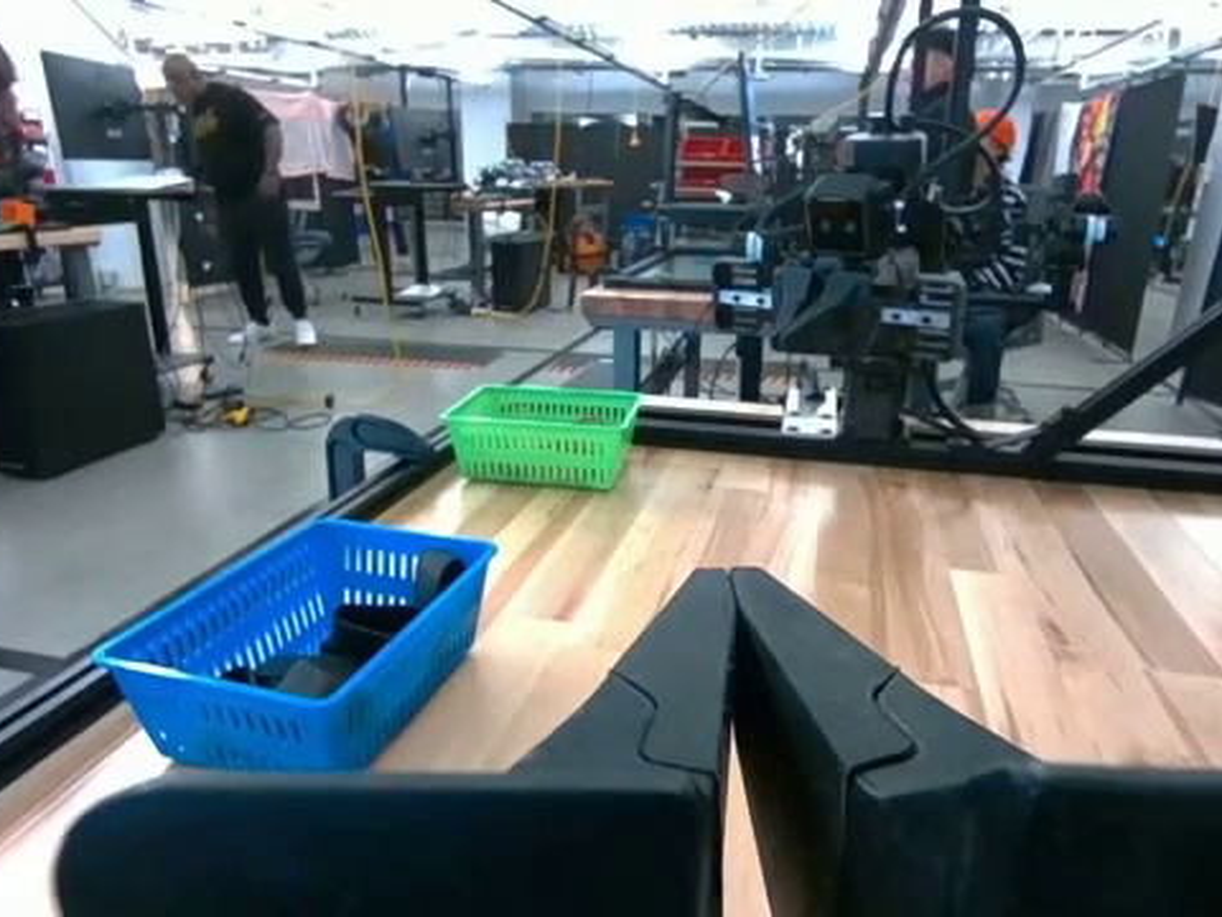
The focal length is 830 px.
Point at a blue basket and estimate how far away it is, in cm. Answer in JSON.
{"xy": [222, 724], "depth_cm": 31.6}
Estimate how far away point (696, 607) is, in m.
0.091
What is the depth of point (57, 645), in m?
2.007
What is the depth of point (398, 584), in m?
0.444
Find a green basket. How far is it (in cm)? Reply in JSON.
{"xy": [538, 434], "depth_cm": 64.1}
